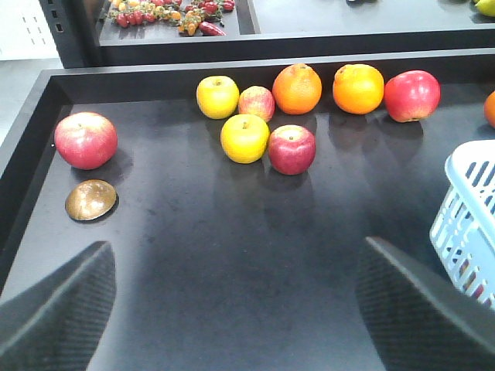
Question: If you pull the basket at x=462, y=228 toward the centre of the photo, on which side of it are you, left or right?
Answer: Left

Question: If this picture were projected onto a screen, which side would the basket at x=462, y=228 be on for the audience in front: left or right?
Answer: Right

